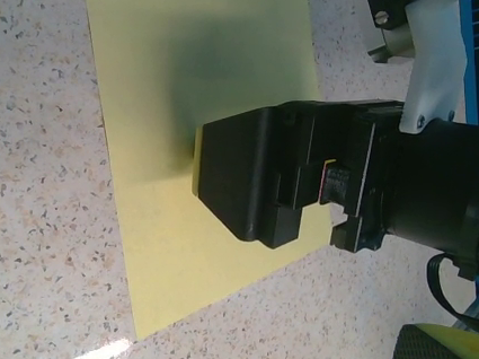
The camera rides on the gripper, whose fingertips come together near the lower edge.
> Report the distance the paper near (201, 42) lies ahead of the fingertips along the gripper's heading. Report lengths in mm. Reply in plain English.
Along the tool axis, the paper near (201, 42) sits beyond the tool tip by 193 mm.
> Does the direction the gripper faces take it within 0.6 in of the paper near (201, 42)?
No.
